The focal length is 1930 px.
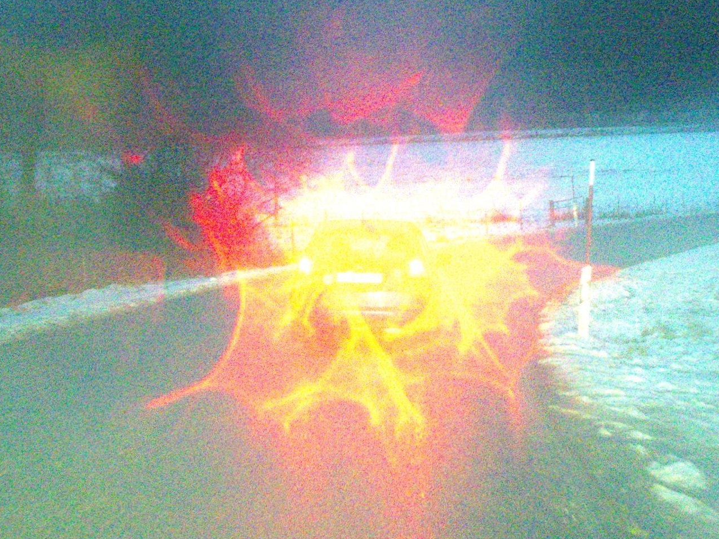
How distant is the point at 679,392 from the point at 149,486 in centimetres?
779

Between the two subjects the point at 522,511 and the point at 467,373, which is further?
the point at 467,373

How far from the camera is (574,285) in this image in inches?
938

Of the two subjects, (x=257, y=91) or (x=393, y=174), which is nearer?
(x=393, y=174)

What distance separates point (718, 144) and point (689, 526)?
1401 centimetres

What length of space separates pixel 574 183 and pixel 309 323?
4378 millimetres

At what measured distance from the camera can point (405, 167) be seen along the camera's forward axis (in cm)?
2148

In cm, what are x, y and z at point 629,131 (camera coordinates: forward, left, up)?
(2406, -336, 171)

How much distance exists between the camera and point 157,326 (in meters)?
25.1

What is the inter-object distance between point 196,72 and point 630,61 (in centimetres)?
2470

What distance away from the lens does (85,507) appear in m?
10.5

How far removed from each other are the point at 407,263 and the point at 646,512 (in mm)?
11079

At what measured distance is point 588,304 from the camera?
937 inches

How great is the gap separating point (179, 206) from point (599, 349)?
67.8 feet

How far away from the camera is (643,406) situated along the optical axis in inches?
650

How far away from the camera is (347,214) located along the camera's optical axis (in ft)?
71.2

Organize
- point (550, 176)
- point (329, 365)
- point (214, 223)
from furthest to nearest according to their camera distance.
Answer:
1. point (214, 223)
2. point (550, 176)
3. point (329, 365)

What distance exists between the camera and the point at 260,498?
10820 millimetres

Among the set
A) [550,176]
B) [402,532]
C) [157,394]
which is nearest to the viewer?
[402,532]

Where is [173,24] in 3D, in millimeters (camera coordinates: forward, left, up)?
(49103, 4751, 6202)

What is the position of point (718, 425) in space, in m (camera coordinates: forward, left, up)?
(14.70, -2.72, -1.18)

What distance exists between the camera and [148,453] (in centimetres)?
1286

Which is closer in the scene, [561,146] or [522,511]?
[522,511]
